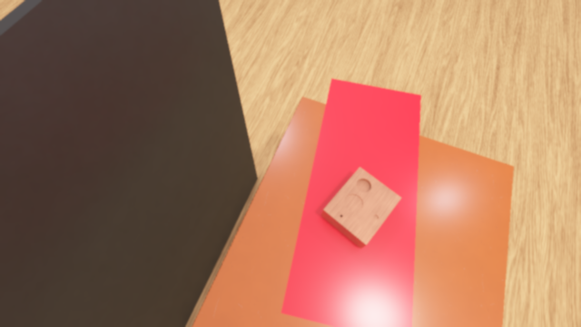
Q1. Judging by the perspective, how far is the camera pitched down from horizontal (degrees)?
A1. 64°

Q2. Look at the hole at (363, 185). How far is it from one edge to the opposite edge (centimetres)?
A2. 3.8 cm

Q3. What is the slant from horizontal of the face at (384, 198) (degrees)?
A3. 0°

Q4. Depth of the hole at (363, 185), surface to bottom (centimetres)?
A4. 1.1 cm

